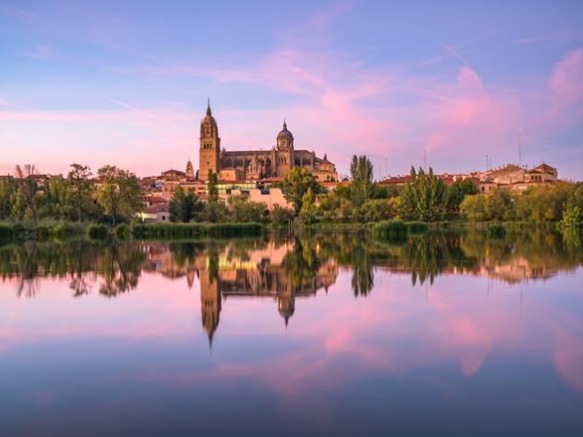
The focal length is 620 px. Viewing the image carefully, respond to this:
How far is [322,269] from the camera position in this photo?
724 inches

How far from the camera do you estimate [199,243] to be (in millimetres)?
35868

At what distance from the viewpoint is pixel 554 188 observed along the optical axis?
57.6 m

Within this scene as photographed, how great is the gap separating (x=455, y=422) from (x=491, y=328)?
4132 millimetres

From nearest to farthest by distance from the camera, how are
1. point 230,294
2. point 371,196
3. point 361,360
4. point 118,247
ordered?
point 361,360, point 230,294, point 118,247, point 371,196

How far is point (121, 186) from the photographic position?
179ft

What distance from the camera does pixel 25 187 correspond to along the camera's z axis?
54204mm

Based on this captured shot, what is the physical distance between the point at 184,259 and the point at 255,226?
92.8 ft

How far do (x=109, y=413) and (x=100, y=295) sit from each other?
25.7 feet

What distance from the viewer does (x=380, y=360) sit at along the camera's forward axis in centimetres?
716

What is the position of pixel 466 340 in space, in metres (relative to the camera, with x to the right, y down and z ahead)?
(2.32, 1.61, 8.20)

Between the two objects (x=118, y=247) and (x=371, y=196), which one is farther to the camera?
(x=371, y=196)

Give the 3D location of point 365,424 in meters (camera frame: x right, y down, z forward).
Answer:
(0.62, 1.71, 5.14)

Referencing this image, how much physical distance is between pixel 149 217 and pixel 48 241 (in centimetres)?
3592

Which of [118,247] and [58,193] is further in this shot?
[58,193]

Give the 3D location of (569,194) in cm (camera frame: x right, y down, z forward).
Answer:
(2482, -215, 5531)

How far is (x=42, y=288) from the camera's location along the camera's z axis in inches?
556

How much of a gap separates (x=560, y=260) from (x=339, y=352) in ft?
48.2

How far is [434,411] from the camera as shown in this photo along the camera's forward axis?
5.42m

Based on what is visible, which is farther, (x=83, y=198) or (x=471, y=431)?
(x=83, y=198)

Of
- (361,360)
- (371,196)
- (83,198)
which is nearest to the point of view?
(361,360)

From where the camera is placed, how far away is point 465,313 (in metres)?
10.2

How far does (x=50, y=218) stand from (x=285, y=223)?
82.2 ft
